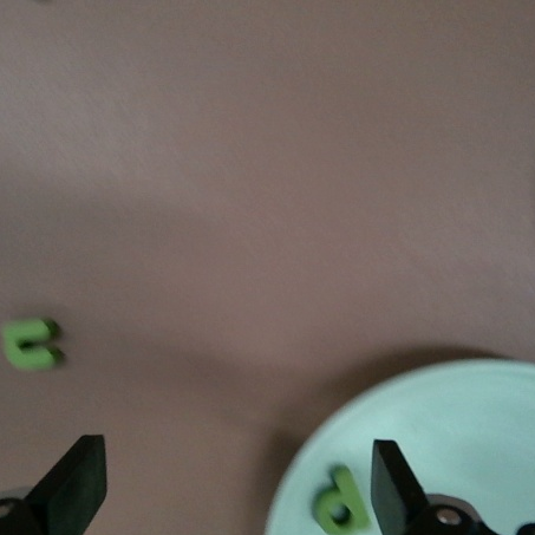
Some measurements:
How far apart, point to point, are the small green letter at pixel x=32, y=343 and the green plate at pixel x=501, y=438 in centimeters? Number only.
24.0
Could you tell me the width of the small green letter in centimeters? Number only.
2.5
